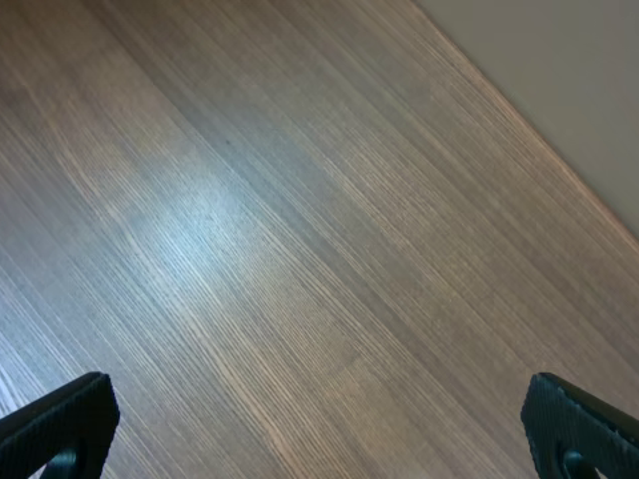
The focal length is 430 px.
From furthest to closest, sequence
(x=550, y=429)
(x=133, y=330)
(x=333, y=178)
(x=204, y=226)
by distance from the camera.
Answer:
1. (x=333, y=178)
2. (x=204, y=226)
3. (x=133, y=330)
4. (x=550, y=429)

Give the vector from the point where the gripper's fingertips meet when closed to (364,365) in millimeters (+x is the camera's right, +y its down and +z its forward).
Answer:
(37, 70, 263)

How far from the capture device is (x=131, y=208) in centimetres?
37.5

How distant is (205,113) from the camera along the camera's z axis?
1.336 feet

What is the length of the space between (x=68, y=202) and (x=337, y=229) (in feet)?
0.765

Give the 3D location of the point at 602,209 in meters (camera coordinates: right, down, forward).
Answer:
(0.280, -0.030, 0.421)

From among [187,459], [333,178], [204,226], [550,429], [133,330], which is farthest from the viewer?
[333,178]

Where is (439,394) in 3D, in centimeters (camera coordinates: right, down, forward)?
(10.0, 12.9, 35.7)

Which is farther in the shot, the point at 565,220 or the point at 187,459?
the point at 565,220

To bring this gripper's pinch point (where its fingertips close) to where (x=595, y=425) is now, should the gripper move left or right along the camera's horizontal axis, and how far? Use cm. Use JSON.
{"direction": "right", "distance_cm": 4.6}

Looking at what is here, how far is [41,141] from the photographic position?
1.260 feet

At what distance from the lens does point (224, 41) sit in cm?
43.1

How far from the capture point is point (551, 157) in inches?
16.99

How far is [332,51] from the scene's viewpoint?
0.441 m

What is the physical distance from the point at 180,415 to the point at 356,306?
164 mm

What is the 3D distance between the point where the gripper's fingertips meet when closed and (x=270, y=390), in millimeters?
268

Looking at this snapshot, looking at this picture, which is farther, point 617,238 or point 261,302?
point 617,238

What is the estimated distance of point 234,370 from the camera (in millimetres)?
347

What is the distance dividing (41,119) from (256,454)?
0.345 metres

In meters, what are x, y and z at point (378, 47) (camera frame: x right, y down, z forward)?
(0.062, -0.200, 0.448)

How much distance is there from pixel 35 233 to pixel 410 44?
40.0 cm

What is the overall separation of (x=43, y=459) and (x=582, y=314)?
1.405 ft

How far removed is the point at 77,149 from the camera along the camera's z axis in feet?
1.264

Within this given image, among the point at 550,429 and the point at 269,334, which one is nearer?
the point at 550,429

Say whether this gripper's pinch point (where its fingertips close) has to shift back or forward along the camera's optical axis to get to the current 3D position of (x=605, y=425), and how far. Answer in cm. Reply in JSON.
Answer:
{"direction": "back", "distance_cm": 2.6}

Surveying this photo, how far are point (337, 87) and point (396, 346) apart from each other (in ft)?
0.837

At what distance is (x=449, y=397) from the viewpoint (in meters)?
0.357
